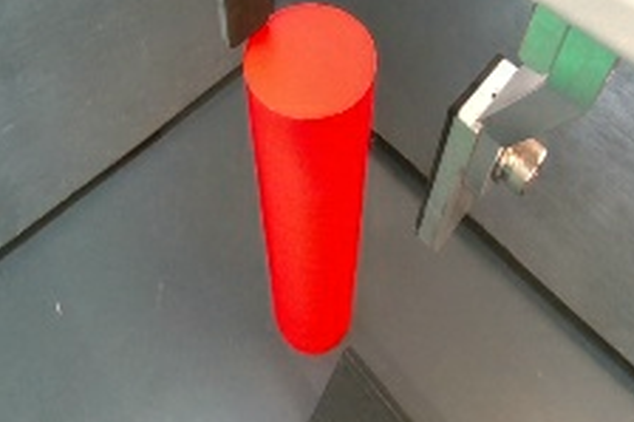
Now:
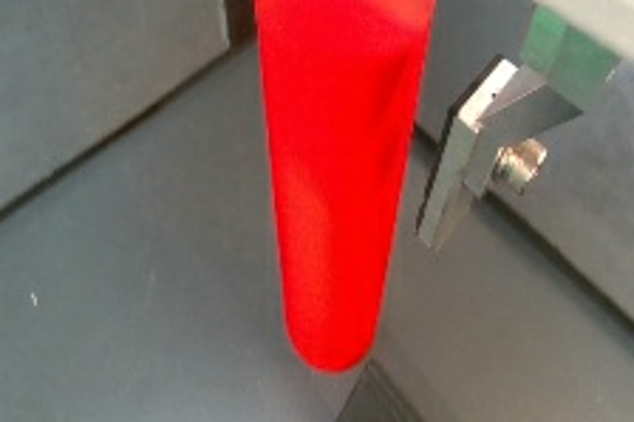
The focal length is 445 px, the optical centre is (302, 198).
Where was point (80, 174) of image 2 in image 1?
[93, 196]
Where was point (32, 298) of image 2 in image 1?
[57, 308]
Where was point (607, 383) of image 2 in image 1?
[546, 360]
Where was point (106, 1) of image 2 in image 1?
[113, 42]
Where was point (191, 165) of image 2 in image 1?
[191, 185]
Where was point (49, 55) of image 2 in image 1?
[64, 93]
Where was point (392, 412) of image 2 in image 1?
[364, 388]
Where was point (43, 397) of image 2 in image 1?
[71, 392]
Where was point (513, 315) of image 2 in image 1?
[470, 307]
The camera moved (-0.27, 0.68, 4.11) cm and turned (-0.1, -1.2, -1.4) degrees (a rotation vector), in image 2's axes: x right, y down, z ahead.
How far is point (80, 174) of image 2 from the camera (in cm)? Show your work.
In image 1: (93, 196)
Lens distortion: small
With the camera's turn undone = (93, 196) rotated by (0.1, 1.2, 1.4) degrees = (104, 190)
Disparity in x = 104 − 80 = 24 px
Pixels from centre = 104 − 302 = -198 px
Depth = (focal length × move right − pixels from centre × move ahead) / disparity = (445 × (-0.27) − (-198) × 4.11) / 24 = (-120.15 − (-813.78)) / 24 = 693.63 / 24 = 28.9 cm
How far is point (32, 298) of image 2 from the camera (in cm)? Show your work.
In image 1: (57, 308)
Lens distortion: small, but non-square pixels can throw off triangulation
Depth ≈ 24.8 cm
